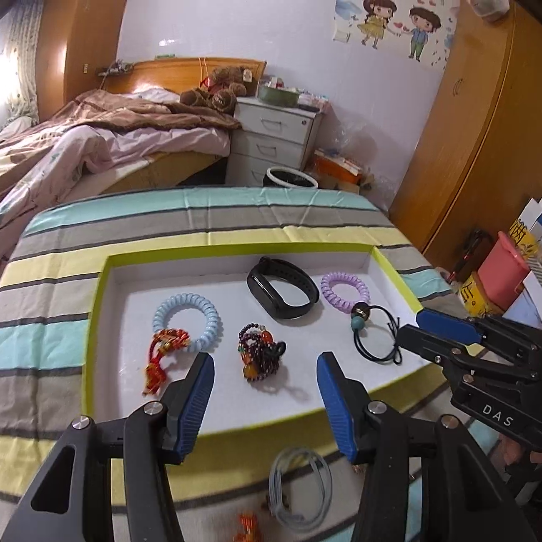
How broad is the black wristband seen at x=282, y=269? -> approximately 6.3 centimeters
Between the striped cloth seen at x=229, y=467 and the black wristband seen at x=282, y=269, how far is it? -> approximately 17.6 centimeters
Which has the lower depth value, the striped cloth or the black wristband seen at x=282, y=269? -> the striped cloth
